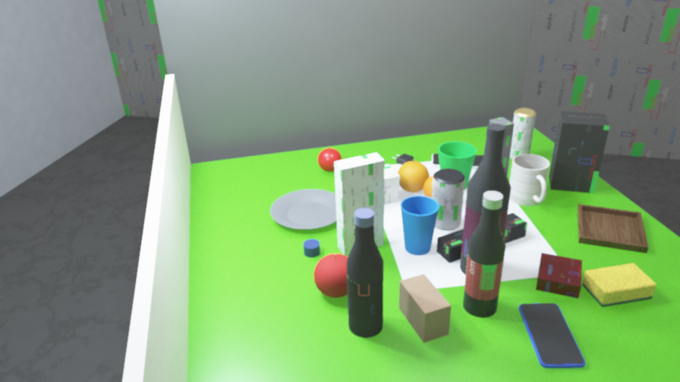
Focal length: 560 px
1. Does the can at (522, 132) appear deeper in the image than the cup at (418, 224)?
yes
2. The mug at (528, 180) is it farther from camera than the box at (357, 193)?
yes
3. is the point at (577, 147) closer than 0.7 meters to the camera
no
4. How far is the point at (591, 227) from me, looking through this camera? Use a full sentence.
Seen from the camera, the point at (591, 227) lies at a depth of 1.203 meters.
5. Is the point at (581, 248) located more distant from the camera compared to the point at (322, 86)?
no
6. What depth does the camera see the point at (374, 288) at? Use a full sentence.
The depth of the point at (374, 288) is 0.898 meters.
